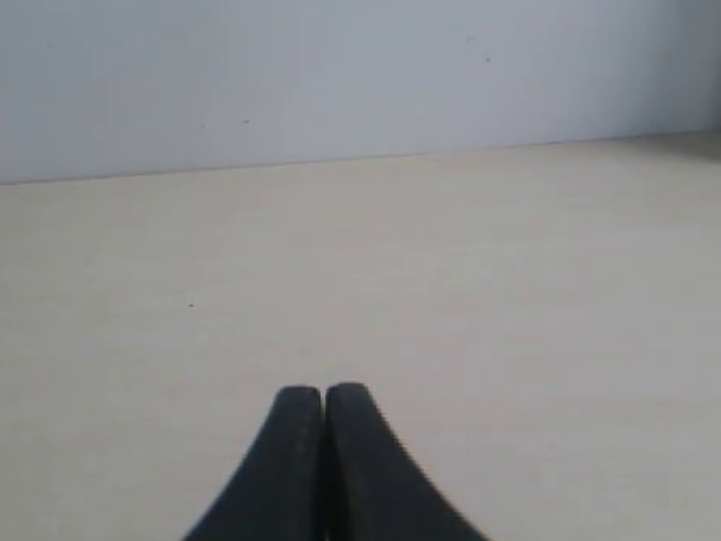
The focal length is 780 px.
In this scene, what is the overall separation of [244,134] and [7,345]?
0.901ft

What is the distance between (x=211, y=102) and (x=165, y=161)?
72 millimetres

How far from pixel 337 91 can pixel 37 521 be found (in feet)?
1.34

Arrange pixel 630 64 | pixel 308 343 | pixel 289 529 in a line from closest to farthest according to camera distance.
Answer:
pixel 289 529 → pixel 308 343 → pixel 630 64

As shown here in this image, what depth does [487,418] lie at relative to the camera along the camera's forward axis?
407 mm

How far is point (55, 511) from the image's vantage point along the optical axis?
14.62 inches

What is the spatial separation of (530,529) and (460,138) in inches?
15.60

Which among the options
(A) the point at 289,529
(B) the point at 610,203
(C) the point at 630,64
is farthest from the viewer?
(C) the point at 630,64

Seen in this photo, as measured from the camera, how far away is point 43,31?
0.61 m

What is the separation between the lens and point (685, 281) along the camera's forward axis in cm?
50.0

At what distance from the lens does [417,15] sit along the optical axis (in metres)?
0.62

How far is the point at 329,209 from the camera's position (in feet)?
2.00

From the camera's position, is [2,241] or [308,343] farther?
[2,241]

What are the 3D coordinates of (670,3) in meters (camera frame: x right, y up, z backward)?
(0.241, 0.208, -0.624)

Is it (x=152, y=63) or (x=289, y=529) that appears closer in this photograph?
(x=289, y=529)

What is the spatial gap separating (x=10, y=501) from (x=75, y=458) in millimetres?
35

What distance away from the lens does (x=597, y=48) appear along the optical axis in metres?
0.64

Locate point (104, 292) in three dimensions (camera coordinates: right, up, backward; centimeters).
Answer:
(-17.5, -1.5, -52.9)

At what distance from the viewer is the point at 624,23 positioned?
63.0 centimetres

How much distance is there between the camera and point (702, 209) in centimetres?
57.6

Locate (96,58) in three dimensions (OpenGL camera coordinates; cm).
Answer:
(-21.7, 17.4, -62.8)

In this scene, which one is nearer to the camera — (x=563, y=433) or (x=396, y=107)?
(x=563, y=433)

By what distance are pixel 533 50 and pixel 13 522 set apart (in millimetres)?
501
